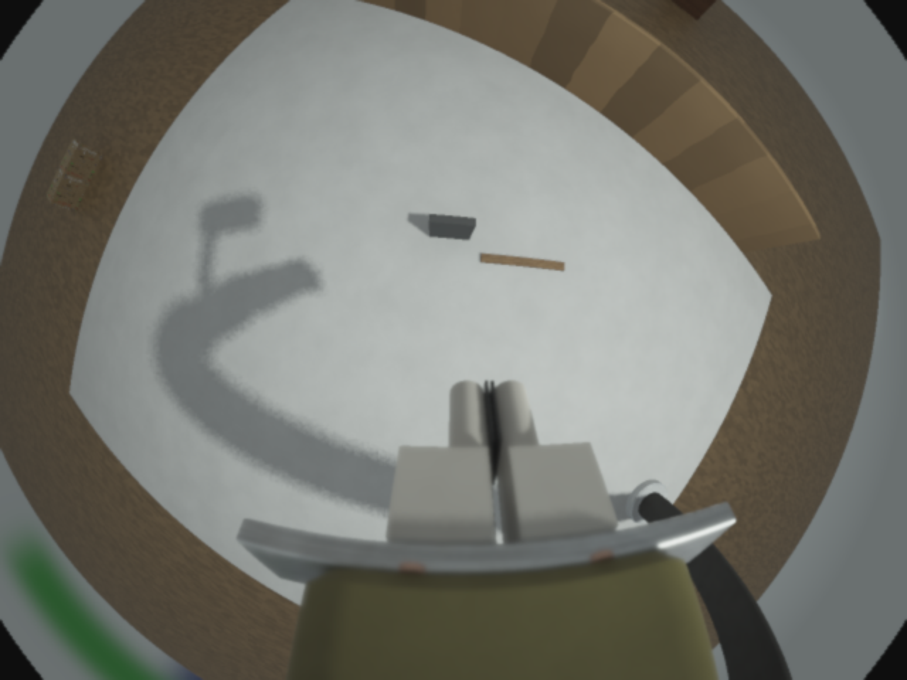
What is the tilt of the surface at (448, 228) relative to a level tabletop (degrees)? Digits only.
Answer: 88
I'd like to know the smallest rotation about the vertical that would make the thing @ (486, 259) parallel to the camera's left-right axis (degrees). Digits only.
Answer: 3
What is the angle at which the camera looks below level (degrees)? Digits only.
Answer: 85
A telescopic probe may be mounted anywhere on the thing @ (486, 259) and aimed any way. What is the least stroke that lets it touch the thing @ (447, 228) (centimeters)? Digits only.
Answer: 2.6
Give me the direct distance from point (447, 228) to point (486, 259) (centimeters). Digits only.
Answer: 8.0
